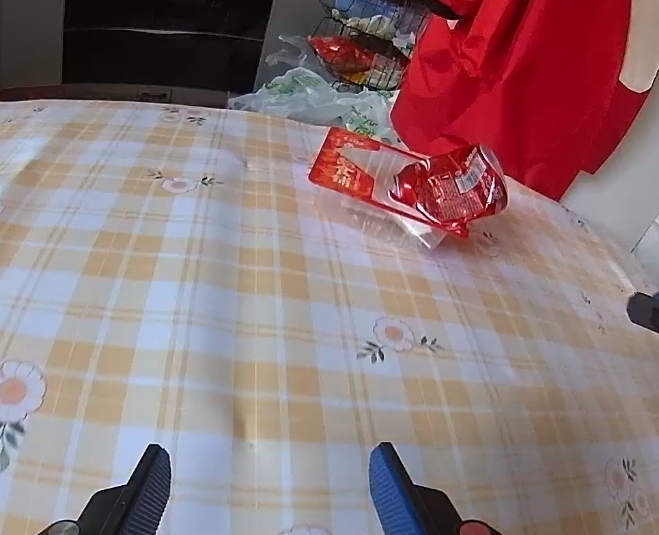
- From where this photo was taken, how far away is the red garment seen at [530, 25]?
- 18.5 inches
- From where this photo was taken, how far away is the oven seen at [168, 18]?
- 59.2 inches
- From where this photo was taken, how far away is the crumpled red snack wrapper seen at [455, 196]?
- 14.5 inches
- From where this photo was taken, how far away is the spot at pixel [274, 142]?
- 18.5 inches
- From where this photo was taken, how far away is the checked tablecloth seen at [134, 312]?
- 9.0 inches
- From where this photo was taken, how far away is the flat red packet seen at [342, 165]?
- 14.4 inches
